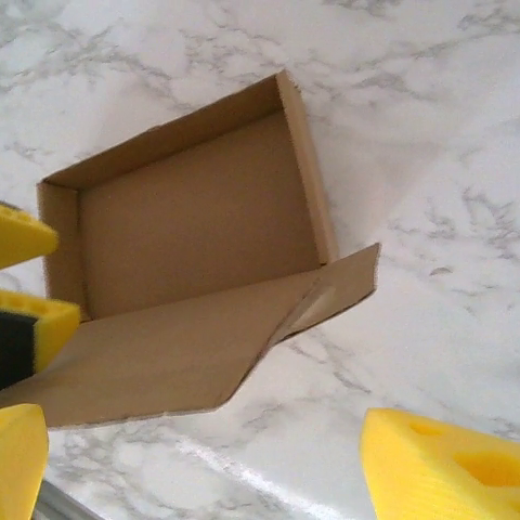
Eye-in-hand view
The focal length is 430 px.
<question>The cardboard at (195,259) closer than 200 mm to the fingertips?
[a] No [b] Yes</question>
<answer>[a]</answer>
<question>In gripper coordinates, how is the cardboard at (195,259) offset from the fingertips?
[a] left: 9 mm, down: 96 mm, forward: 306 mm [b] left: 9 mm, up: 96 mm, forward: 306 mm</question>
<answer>[a]</answer>
